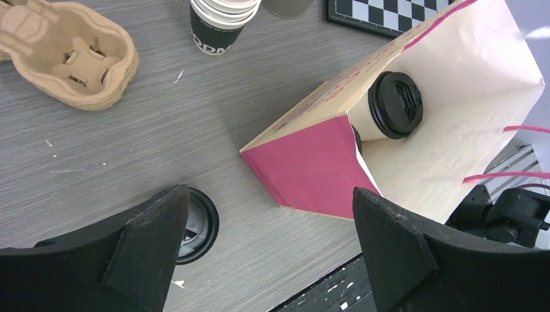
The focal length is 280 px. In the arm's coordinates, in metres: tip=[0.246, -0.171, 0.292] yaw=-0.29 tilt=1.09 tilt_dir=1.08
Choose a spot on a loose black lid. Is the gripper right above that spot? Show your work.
Loose black lid: pixel (194, 224)
Where the gripper would land: (211, 202)
Error right in the picture: about -0.020 m
Error up in the picture: about -0.028 m
Picture right, in the arm's axes = (cos(yaw), sin(yaw)) = (cos(-0.29), sin(-0.29)) = (0.958, -0.286)
Picture up, in the arm's axes = (-sin(yaw), cos(yaw)) = (0.286, 0.958)
Move = error right * picture right + error up * picture up = -0.020 * (0.958, -0.286) + (-0.028) * (0.286, 0.958) = (-0.027, -0.021) m
Goal = tip + move = (0.246, -0.171) + (-0.027, -0.021) = (0.219, -0.192) m
Distance to move = sqrt((-0.027)^2 + (-0.021)^2) = 0.034 m
Lined up (within 0.02 m)? 0.034 >= 0.02, so no
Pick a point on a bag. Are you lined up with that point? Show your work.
Bag: pixel (311, 162)
Where the gripper would land: (211, 202)
Error right in the picture: about 0.071 m
Error up in the picture: about 0.033 m
Picture right, in the arm's axes = (cos(yaw), sin(yaw)) = (cos(-0.29), sin(-0.29)) = (0.958, -0.286)
Picture up, in the arm's axes = (-sin(yaw), cos(yaw)) = (0.286, 0.958)
Move = error right * picture right + error up * picture up = 0.071 * (0.958, -0.286) + 0.033 * (0.286, 0.958) = (0.077, 0.011) m
Goal = tip + move = (0.246, -0.171) + (0.077, 0.011) = (0.323, -0.160) m
Distance to move = sqrt(0.077^2 + 0.011^2) = 0.078 m
Lined up (within 0.02 m)? 0.078 >= 0.02, so no
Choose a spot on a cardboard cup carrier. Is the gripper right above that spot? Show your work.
Cardboard cup carrier: pixel (71, 58)
Where the gripper would land: (211, 202)
Error right in the picture: about -0.176 m
Error up in the picture: about 0.172 m
Picture right, in the arm's axes = (cos(yaw), sin(yaw)) = (cos(-0.29), sin(-0.29)) = (0.958, -0.286)
Picture up, in the arm's axes = (-sin(yaw), cos(yaw)) = (0.286, 0.958)
Move = error right * picture right + error up * picture up = -0.176 * (0.958, -0.286) + 0.172 * (0.286, 0.958) = (-0.119, 0.215) m
Goal = tip + move = (0.246, -0.171) + (-0.119, 0.215) = (0.127, 0.044) m
Distance to move = sqrt((-0.119)^2 + 0.215^2) = 0.246 m
Lined up (within 0.02 m)? 0.246 >= 0.02, so no
